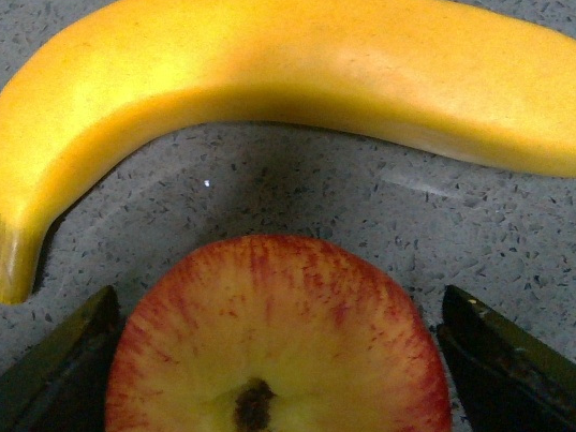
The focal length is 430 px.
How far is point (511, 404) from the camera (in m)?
0.07
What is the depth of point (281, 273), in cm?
7.2
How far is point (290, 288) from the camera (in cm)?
7.1
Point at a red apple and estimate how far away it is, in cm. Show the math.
Position in the image: (277, 367)
Opposite edges: (119, 344), (433, 344)
Apparent size = 433 - 119 = 314 px
True size: about 5.5 cm
Depth = focal length * true size / apparent size = 430 * 5.5 / 314 = 7.5 cm
